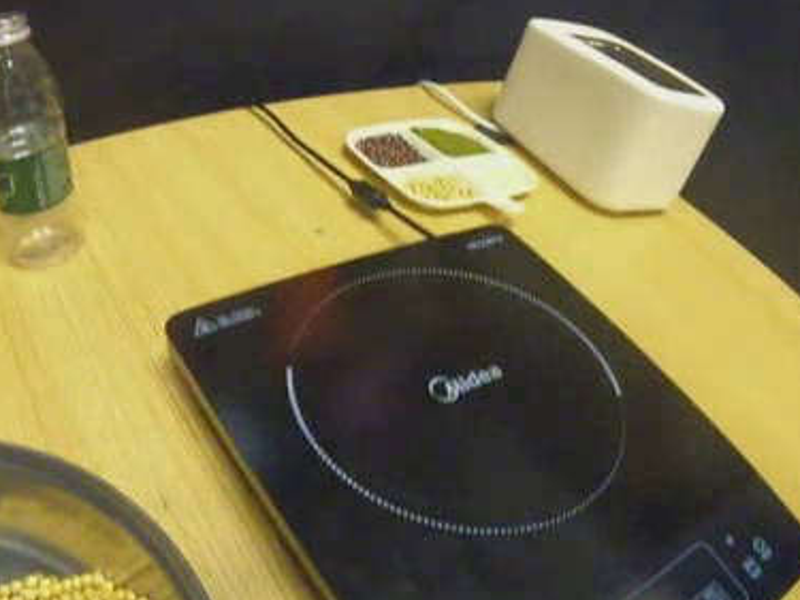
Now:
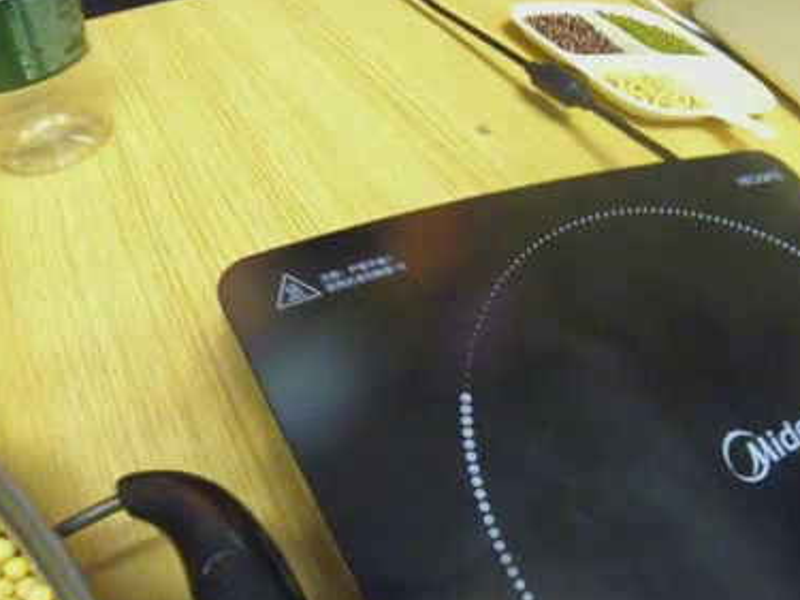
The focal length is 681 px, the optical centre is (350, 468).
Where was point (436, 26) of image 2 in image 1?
[292, 153]
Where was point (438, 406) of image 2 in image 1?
[279, 394]
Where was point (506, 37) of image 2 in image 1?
[340, 160]
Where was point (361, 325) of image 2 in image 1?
[249, 348]
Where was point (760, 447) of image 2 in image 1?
[463, 389]
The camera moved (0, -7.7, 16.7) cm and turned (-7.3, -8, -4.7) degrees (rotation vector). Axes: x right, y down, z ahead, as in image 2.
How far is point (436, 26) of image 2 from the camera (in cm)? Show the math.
Match in image 1: (292, 153)
Lens distortion: too large to triangulate
Depth by eye ~ 35.4 cm
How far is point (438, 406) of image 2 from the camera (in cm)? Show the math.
Match in image 1: (279, 394)
Lens distortion: too large to triangulate
Depth by eye ~ 16.8 cm
